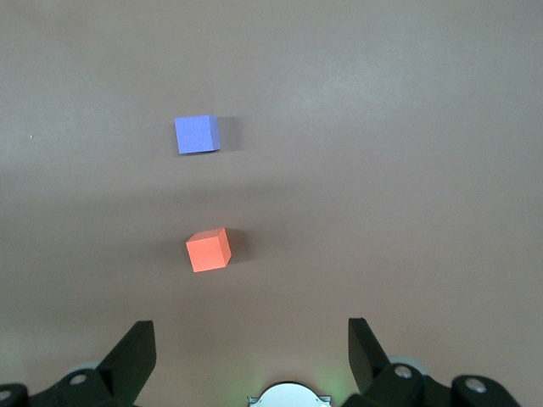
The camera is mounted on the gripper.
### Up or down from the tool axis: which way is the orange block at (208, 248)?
down

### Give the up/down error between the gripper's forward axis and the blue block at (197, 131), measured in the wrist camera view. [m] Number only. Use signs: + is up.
+0.137

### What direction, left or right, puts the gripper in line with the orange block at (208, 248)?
left

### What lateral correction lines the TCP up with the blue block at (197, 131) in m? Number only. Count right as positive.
-0.114

